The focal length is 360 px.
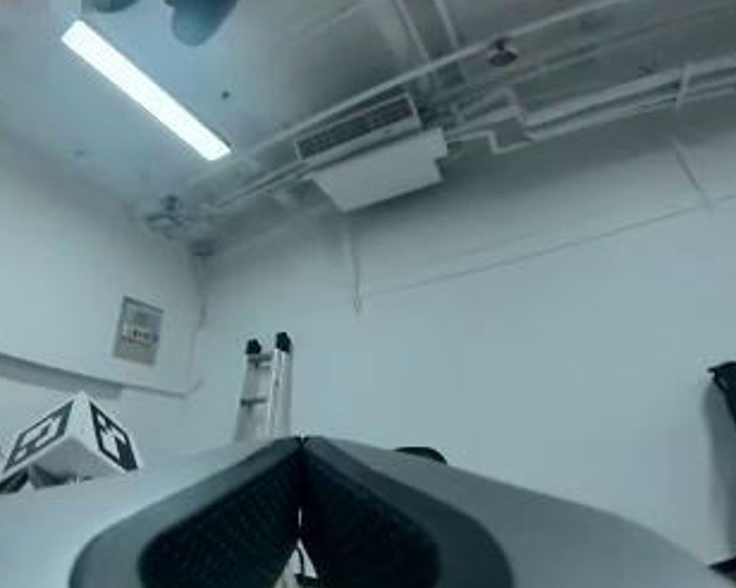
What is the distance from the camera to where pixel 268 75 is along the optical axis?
6.898 feet

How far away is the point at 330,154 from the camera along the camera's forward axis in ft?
7.279

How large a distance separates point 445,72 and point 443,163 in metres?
0.653

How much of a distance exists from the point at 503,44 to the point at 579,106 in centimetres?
62.7

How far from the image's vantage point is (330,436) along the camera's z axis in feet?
7.790

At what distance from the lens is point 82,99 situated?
1790mm

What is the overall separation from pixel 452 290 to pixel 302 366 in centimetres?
120.7

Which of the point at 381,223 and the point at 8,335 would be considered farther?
the point at 381,223

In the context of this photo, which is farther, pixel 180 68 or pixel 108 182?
pixel 108 182

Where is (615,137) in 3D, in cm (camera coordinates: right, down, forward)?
(176.0, -103.7, 220.1)

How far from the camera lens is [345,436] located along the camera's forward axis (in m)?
2.336

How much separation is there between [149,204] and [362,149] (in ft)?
6.246

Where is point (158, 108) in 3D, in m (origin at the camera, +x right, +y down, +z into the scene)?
(-1.113, -1.003, 1.595)

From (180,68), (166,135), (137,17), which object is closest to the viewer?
(137,17)

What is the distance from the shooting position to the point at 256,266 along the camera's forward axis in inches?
124.44

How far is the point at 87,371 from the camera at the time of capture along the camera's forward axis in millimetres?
2126

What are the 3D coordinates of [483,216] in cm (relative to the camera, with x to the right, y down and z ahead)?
(81.6, -52.9, 247.3)

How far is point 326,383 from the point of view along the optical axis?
252.1 centimetres

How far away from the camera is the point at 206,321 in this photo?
3.187 meters

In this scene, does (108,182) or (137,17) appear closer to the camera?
(137,17)

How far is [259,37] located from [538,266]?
2.251 meters

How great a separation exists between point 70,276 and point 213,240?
145.5cm

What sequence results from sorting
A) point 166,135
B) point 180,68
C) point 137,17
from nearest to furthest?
point 137,17, point 180,68, point 166,135
